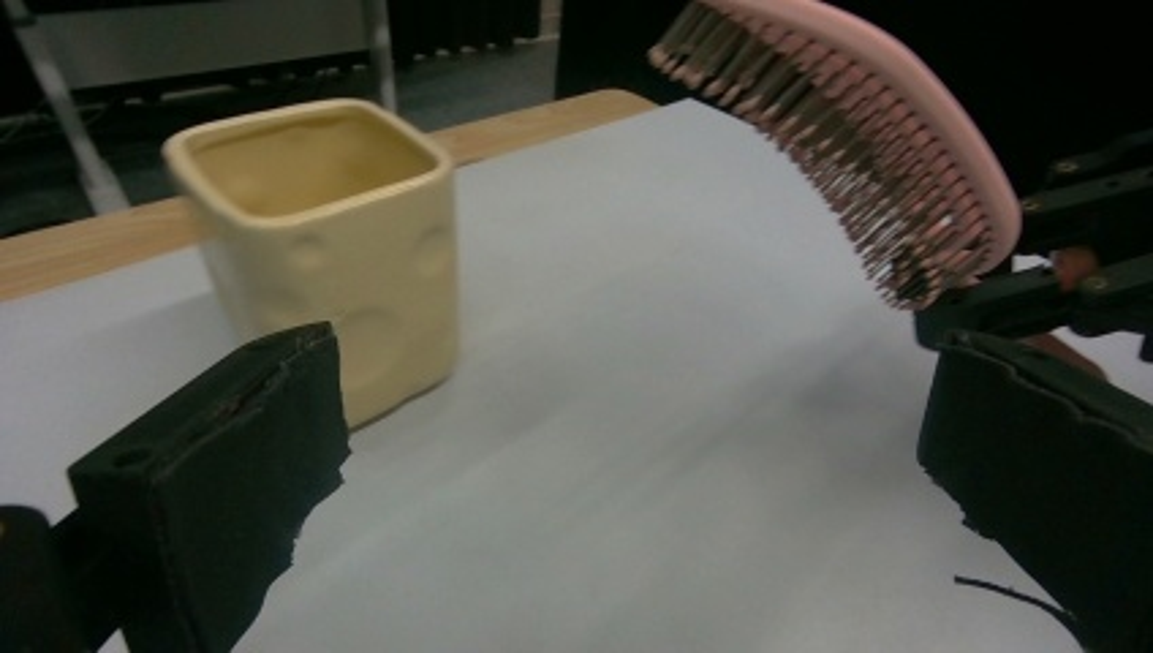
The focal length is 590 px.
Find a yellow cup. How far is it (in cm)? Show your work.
Position in the image: (314, 180)
Edges: (287, 108), (401, 402)
Size in the image = √((401 − 287)² + (402 − 108)²) = 315 px
True size ≈ 13.0 cm
Distance = focal length × true size / size in the image = 590 × 13.0 / 315 = 24.3 cm
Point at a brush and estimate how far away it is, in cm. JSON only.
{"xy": [798, 66], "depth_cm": 14.3}
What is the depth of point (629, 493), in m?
0.249
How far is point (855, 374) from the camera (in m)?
0.322
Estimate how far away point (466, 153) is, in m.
0.497
